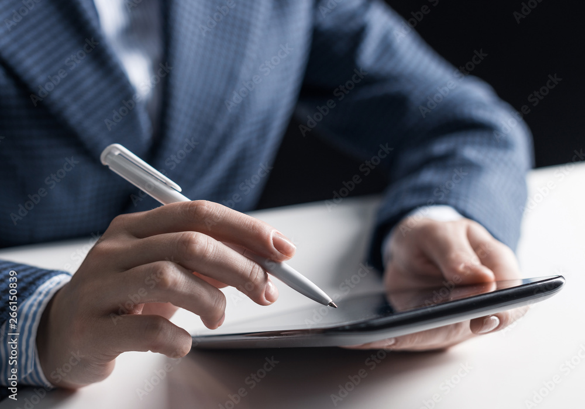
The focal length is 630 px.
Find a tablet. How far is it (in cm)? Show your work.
Pixel: (380, 316)
Edge pixels: (193, 345), (561, 284)
Size in the image = sqrt((561 - 193)**2 + (345 - 284)**2) = 373 px
Actual size ~ 16.0 cm
Depth = focal length * actual size / size in the image = 630 * 16.0 / 373 = 27.0 cm
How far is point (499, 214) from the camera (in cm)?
44.1
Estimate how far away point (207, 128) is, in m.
0.534
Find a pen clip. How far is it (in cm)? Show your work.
Pixel: (136, 163)
Edge pixels: (105, 148), (182, 189)
Size in the image = sqrt((182 - 105)**2 + (189 - 148)**2) = 87 px
Actual size ~ 4.4 cm
Depth = focal length * actual size / size in the image = 630 * 4.4 / 87 = 31.9 cm
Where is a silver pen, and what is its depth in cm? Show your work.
Pixel: (174, 194)
Edge pixels: (105, 149), (335, 307)
Size in the image = sqrt((335 - 105)**2 + (307 - 149)**2) = 279 px
Actual size ~ 14.1 cm
Depth = focal length * actual size / size in the image = 630 * 14.1 / 279 = 31.8 cm
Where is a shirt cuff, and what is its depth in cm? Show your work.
Pixel: (422, 214)
Edge pixels: (381, 248), (450, 206)
Size in the image = sqrt((450 - 381)**2 + (248 - 206)**2) = 81 px
Actual size ~ 5.7 cm
Depth = focal length * actual size / size in the image = 630 * 5.7 / 81 = 44.3 cm
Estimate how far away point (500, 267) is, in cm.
36.9
